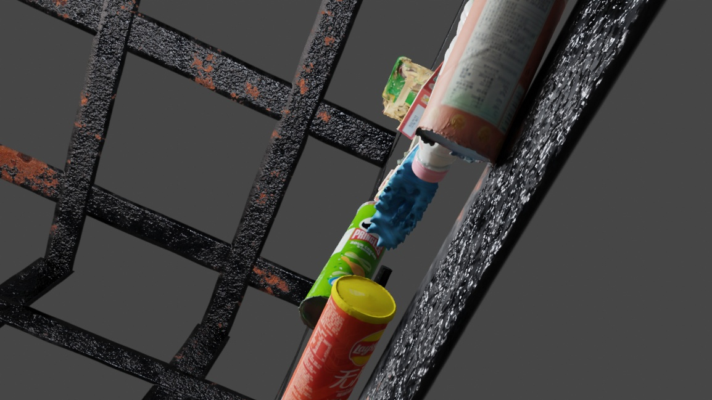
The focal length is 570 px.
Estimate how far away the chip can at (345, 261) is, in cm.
82.4
